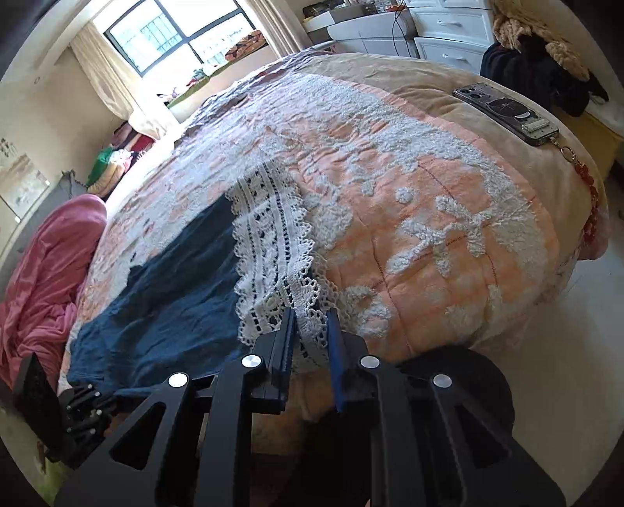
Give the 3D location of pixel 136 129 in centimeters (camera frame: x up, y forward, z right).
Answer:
(142.0, 186.7, -194.0)

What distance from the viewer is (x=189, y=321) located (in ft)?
0.61

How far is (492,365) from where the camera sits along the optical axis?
0.11 metres

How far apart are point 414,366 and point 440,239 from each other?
8.3 cm

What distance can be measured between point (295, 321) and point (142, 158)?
2159 millimetres

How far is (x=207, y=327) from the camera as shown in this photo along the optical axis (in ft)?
0.57

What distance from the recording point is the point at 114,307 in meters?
0.26

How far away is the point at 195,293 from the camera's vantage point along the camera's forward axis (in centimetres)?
20.5

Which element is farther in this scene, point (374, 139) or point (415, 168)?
point (374, 139)

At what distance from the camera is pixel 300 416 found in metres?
0.14

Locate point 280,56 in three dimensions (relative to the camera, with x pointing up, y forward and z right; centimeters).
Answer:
(221.9, 195.4, -32.6)

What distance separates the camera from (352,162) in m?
0.23

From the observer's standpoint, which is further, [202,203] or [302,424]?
[202,203]

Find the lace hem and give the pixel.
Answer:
[269,250]

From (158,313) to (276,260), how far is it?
0.532 feet

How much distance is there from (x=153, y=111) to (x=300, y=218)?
112.80 inches

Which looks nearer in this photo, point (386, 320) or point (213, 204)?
point (386, 320)

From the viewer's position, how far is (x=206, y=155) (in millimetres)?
503
